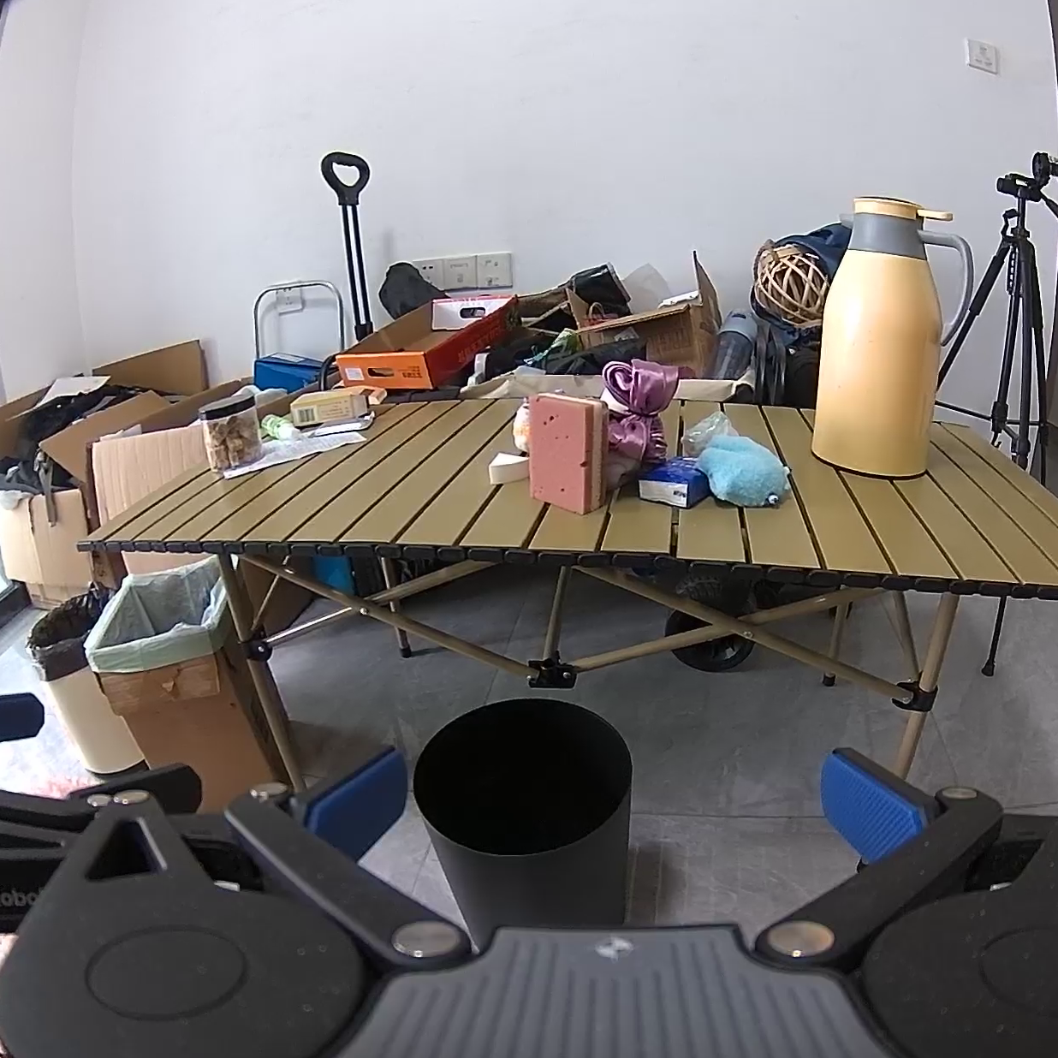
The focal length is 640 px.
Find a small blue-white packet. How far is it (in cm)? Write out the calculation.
Location: (673, 484)
Edges: (642, 499), (704, 473)
Size in the image = √((704 − 642)² + (499 − 473)²) = 67 px
Actual size ≈ 6.4 cm
Distance = focal length × actual size / size in the image = 640 × 6.4 / 67 = 61.1 cm
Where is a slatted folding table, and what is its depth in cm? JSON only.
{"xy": [872, 533], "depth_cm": 54.6}
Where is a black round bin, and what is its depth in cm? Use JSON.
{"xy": [523, 820], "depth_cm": 77.4}
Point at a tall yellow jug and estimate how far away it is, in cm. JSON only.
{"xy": [876, 345], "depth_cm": 60.4}
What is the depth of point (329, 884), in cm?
6.3
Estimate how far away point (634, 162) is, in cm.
124.8
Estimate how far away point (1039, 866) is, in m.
0.06
